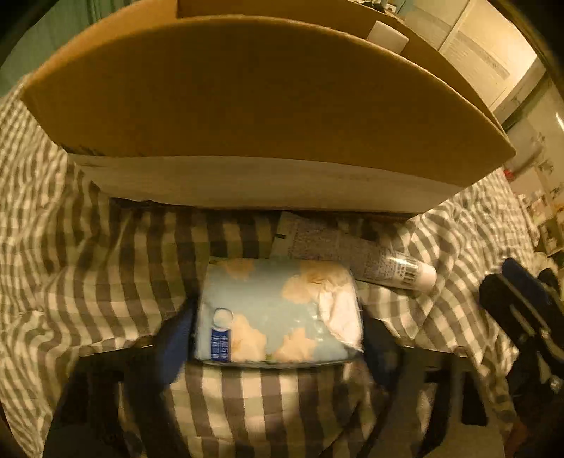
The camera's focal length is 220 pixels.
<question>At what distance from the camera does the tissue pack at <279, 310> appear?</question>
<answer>0.088 m.</answer>
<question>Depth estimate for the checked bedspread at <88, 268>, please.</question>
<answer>0.090 m.</answer>
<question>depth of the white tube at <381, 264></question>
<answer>0.113 m.</answer>
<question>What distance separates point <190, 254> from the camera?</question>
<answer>0.101 m.</answer>
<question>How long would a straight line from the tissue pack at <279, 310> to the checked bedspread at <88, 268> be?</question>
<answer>0.109 m.</answer>
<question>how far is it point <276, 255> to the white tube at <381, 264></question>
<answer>0.060 m.</answer>
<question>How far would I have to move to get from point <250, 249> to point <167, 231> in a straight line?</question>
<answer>0.045 m.</answer>
